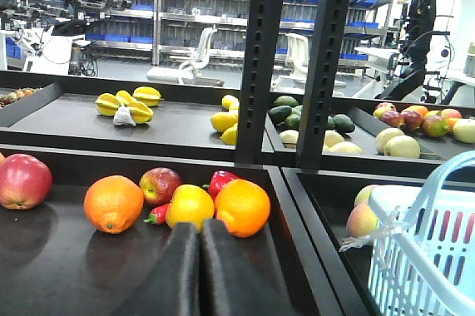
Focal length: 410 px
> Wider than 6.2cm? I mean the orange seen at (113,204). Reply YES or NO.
YES
